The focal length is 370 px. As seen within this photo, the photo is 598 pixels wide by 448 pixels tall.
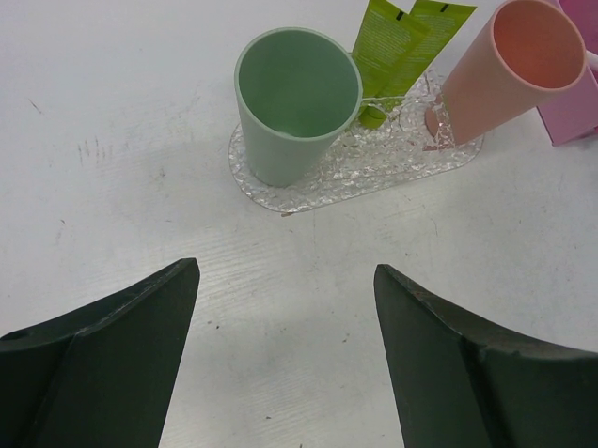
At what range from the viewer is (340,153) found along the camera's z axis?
0.385 m

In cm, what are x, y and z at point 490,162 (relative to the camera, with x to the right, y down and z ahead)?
(21.7, -6.9, 41.9)

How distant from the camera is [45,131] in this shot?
33.9cm

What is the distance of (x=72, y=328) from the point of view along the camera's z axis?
79 millimetres

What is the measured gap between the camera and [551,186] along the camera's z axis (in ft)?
1.400

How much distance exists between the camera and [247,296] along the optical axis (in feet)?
1.113

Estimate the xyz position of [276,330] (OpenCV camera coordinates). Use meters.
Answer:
(-0.020, 0.097, 0.337)

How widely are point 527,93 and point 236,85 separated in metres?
0.227

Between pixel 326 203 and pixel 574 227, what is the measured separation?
0.962 ft

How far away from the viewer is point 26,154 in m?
0.332

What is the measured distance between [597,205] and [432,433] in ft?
1.569

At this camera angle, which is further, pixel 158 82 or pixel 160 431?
pixel 158 82

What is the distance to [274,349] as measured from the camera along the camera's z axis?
1.093ft

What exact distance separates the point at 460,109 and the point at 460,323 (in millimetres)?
318

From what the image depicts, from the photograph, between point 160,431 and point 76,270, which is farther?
point 76,270

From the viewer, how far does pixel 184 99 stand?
14.59 inches

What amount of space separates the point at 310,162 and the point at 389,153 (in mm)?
132

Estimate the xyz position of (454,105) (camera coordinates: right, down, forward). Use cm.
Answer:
(14.9, -11.4, 35.4)

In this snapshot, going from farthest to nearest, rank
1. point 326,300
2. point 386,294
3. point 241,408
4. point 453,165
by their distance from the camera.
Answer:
1. point 453,165
2. point 326,300
3. point 241,408
4. point 386,294

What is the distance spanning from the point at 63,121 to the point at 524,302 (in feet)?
1.626

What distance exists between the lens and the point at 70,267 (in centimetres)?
31.8

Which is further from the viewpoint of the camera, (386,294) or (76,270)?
(76,270)

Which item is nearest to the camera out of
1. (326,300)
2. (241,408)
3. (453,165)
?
(241,408)
